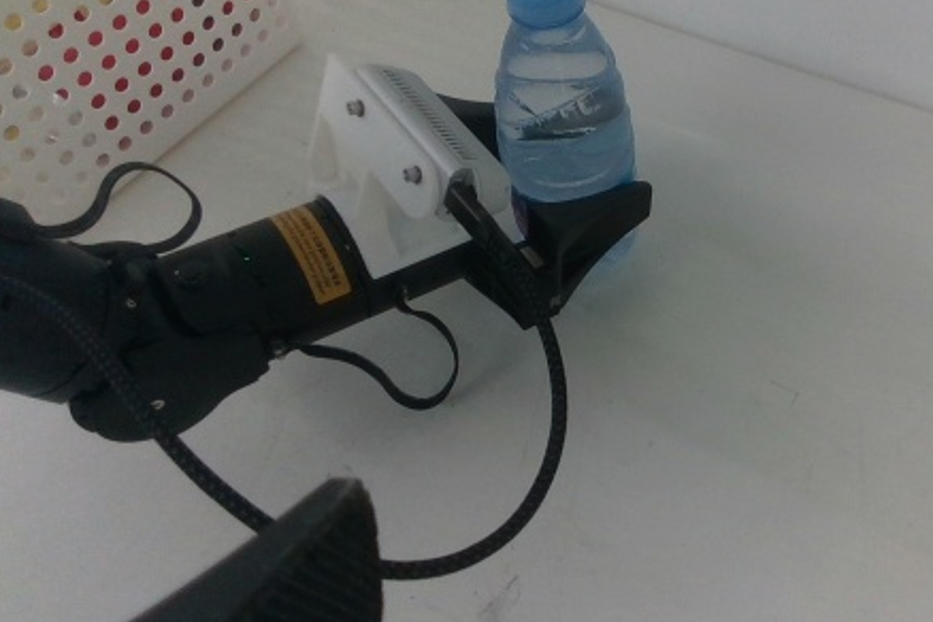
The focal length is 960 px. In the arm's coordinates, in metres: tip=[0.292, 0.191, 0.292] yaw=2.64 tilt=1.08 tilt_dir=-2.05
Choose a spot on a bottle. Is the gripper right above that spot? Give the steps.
Bottle: at (561, 94)
Going straight down, the gripper lands: below the image
Offset right in the image ≈ -0.036 m
Offset up in the image ≈ 0.281 m
Image right, in the arm's axes = (cos(yaw), sin(yaw)) = (cos(2.64), sin(2.64)) = (-0.877, 0.481)
Image up, in the arm's axes = (-sin(yaw), cos(yaw)) = (-0.481, -0.877)
Move = offset right × image right + offset up × image up = -0.036 × (-0.877, 0.481) + 0.281 × (-0.481, -0.877) = (-0.104, -0.264) m
Target = tip + move = (0.292, 0.191) + (-0.104, -0.264) = (0.188, -0.073) m
Length of the move = √((-0.104)² + (-0.264)²) = 0.284 m
Lined up (within 0.02 m)? 0.284 ≥ 0.02, so no
